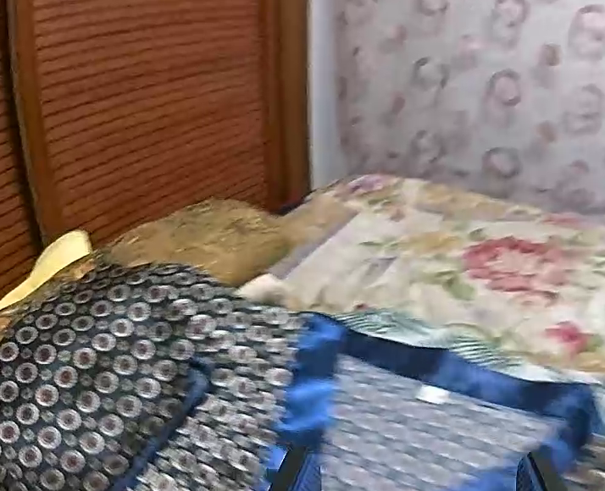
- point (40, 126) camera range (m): 0.8
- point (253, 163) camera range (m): 1.3
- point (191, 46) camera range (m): 1.1
